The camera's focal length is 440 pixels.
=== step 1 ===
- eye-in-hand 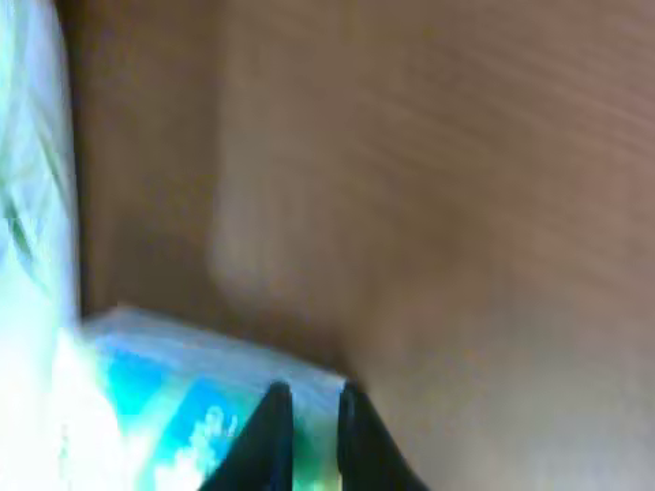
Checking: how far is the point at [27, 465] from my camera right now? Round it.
11 centimeters.
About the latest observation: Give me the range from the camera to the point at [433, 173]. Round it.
10 centimeters.
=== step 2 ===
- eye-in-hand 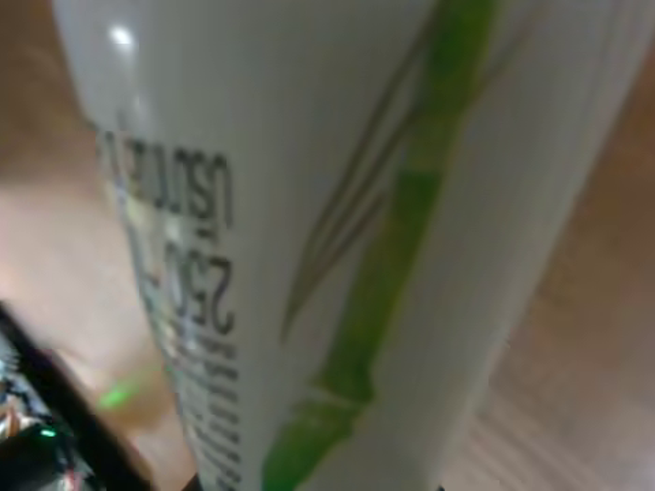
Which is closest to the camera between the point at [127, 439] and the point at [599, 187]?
The point at [599, 187].
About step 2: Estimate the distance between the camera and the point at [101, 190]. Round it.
30 centimeters.
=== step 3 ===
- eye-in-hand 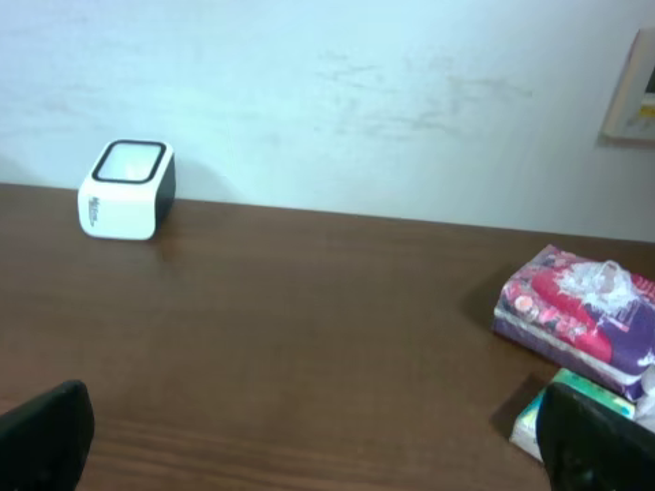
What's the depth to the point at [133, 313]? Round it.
40 centimeters.
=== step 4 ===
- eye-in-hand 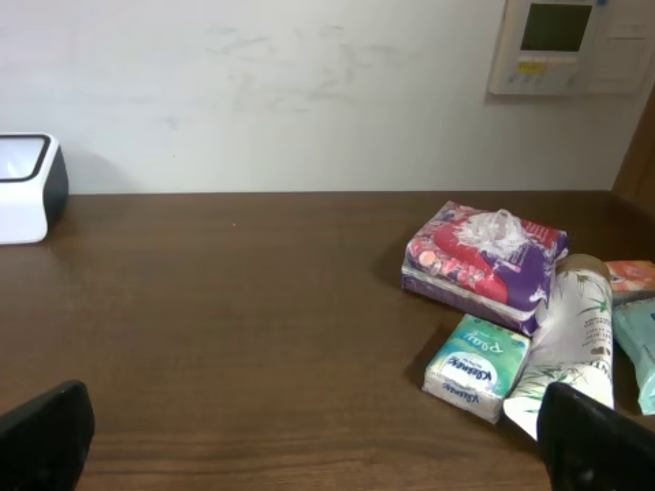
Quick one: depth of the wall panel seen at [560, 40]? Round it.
58 centimeters.
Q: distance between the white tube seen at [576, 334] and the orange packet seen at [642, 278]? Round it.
14 centimeters.
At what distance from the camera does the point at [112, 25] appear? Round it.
50 centimeters.
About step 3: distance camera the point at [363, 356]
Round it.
38 centimeters.
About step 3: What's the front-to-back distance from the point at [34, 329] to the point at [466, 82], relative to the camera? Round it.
19 centimeters.
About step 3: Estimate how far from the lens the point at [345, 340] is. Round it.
40 centimeters.
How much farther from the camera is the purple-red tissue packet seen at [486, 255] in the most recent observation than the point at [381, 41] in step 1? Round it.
28 centimeters.
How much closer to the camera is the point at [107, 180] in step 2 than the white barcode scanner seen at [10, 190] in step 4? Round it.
15 centimeters.
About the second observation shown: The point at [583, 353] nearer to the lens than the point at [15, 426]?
Yes.
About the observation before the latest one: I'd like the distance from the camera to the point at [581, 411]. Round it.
8 centimeters.
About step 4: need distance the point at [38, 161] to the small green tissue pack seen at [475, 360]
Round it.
49 centimeters.
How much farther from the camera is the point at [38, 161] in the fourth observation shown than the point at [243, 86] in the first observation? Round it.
37 centimeters.
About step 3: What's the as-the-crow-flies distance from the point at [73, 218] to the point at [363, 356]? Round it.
42 centimeters.
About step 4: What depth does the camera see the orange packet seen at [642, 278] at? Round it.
43 centimeters.
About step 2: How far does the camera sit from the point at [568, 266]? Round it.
15 centimeters.
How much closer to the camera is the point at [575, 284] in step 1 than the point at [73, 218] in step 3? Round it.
46 centimeters.
